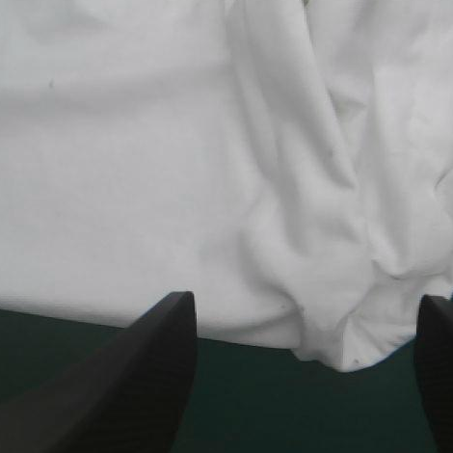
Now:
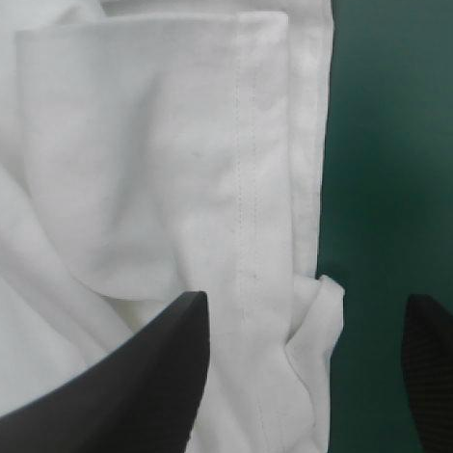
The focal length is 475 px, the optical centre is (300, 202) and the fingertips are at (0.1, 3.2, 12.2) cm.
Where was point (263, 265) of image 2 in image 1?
[433, 113]
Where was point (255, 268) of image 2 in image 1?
[426, 111]
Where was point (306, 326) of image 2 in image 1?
out of view
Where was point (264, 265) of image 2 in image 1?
[433, 113]
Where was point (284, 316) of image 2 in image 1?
[442, 157]
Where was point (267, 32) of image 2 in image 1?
out of view
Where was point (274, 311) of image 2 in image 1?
[435, 151]
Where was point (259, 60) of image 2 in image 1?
out of view
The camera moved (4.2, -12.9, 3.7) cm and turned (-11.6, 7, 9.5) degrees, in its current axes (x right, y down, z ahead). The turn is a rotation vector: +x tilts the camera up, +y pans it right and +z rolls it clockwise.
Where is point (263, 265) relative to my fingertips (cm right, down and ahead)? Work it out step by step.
Same point in image 1: (433, 113)
Lens distortion: small
Without the rotation = (433, 113) rotated by (11.6, -7, -9.5) degrees = (354, -5)
Parallax in y = -5 - 265 = -270 px
Pixels from centre = -5 - 202 = -207 px
Depth = (focal length · move down - pixels from centre · move ahead) / parallax = (475 · (-12.9) - (-207) · 3.7) / (-270) = (-6127.5 - (-765.9)) / (-270) = -5361.6 / (-270) = 19.9 cm
Right of the camera = (x - centre x) · depth / focal length = (263 - 300) · 19.9 / 475 = -1.6 cm
Down from the camera = (y - centre y) · depth / focal length = (265 - 202) · 19.9 / 475 = 2.6 cm
From the fingertips = (right, down, depth) - fingertips = (-1.6, 2.6, 19.9) - (0.1, 3.2, 12.2) = (-1.7, -0.6, 7.7) cm
If I closed now, would that point be between the fingertips? no
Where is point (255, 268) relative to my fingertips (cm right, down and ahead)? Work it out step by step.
Same point in image 1: (426, 111)
Lens distortion: small
Without the rotation = (426, 111) rotated by (11.6, -7, -9.5) degrees = (346, -7)
Parallax in y = -7 - 268 = -275 px
Pixels from centre = -7 - 202 = -209 px
Depth = (focal length · move down - pixels from centre · move ahead) / parallax = (475 · (-12.9) - (-209) · 3.7) / (-275) = (-6127.5 - (-773.3)) / (-275) = -5354.2 / (-275) = 19.5 cm
Right of the camera = (x - centre x) · depth / focal length = (255 - 300) · 19.5 / 475 = -1.8 cm
Down from the camera = (y - centre y) · depth / focal length = (268 - 202) · 19.5 / 475 = 2.7 cm
From the fingertips = (right, down, depth) - fingertips = (-1.8, 2.7, 19.5) - (0.1, 3.2, 12.2) = (-1.9, -0.5, 7.3) cm
If I closed now, would that point be between the fingertips? no
